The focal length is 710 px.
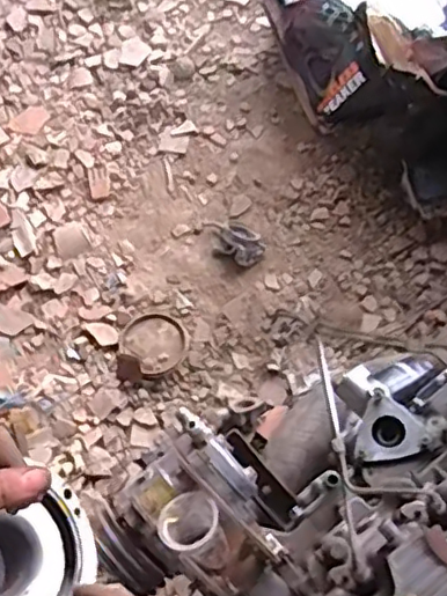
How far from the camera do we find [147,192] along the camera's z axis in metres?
1.593

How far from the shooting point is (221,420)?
4.519ft

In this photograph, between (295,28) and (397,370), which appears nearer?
(397,370)

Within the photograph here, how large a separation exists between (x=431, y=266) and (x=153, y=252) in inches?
23.54

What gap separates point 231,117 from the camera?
5.454 ft

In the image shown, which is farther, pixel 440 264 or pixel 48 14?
pixel 48 14

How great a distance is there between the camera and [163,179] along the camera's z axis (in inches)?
63.33

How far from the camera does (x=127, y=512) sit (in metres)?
0.815

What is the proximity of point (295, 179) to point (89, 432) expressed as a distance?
71.8 cm

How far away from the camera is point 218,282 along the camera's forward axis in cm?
151.4

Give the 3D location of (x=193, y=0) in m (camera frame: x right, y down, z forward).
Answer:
(-0.074, -0.720, 1.760)

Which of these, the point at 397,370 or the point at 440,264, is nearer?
the point at 397,370

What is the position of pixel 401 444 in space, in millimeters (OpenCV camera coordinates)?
(237, 197, 953)

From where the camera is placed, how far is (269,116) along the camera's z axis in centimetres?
166.2

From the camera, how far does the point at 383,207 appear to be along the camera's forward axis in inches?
63.05

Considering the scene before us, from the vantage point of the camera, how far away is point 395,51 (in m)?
1.411

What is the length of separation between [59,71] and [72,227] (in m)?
0.395

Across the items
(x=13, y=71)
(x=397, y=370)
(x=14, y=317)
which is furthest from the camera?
(x=13, y=71)

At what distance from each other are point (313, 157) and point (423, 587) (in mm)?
1088

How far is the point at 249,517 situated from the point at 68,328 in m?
0.738

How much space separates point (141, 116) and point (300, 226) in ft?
1.465

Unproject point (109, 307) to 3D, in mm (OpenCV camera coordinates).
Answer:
(-244, 20, 1499)

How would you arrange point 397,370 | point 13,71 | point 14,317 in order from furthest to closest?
point 13,71 > point 14,317 > point 397,370
